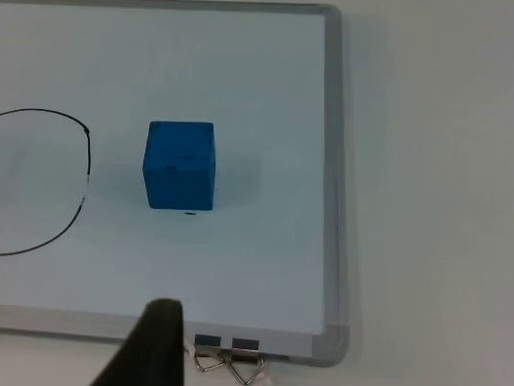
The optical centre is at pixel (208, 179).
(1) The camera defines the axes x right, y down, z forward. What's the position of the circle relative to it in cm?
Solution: (-16.6, 1.0, 48.7)
